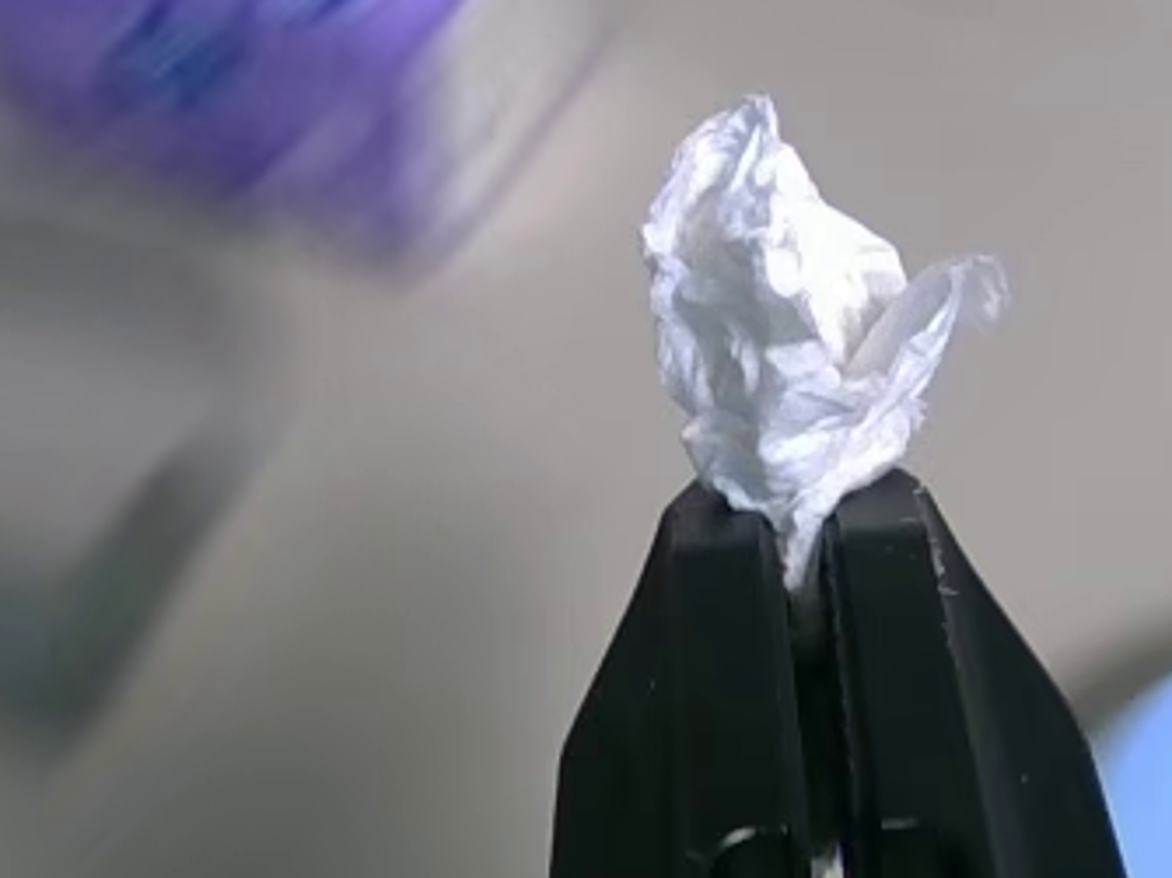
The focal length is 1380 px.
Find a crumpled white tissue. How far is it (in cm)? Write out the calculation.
Location: (799, 327)
Edges: (644, 247), (909, 437)
Size in pixels = sqrt((909 - 644)**2 + (437 - 247)**2) = 326 px
Actual size ~ 2.8 cm
Depth = focal length * actual size / size in pixels = 1380 * 2.8 / 326 = 11.9 cm
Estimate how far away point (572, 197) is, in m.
0.35
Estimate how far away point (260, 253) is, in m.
0.33
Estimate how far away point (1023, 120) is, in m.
0.39
